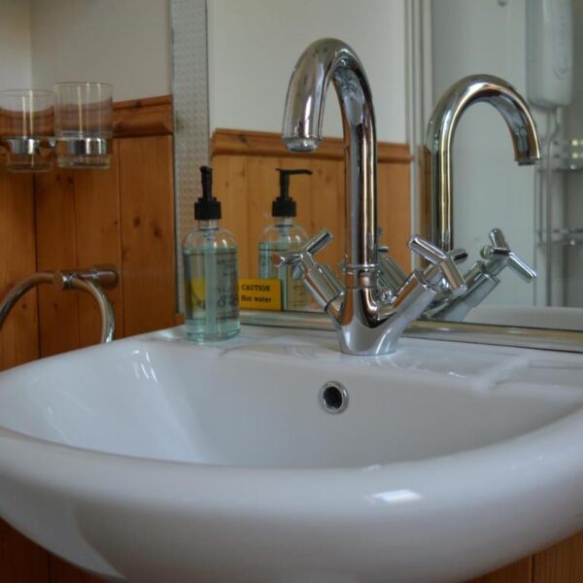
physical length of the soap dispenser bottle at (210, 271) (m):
0.2
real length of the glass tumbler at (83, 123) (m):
0.1
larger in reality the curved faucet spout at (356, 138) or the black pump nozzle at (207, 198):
curved faucet spout
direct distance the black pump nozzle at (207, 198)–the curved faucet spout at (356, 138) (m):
0.2
